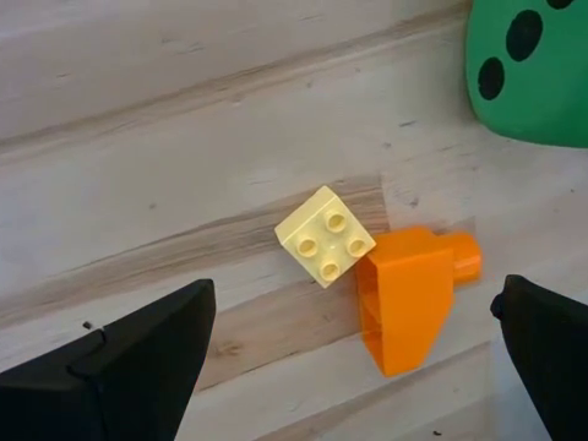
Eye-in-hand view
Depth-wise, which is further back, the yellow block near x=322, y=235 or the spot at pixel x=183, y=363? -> The yellow block near x=322, y=235.
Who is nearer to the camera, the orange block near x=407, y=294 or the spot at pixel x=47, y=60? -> The spot at pixel x=47, y=60.
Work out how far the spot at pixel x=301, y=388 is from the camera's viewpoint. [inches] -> 8.6 inches.
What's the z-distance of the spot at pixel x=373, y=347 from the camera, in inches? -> 7.9 inches.
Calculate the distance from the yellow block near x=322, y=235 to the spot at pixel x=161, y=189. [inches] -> 2.8 inches.
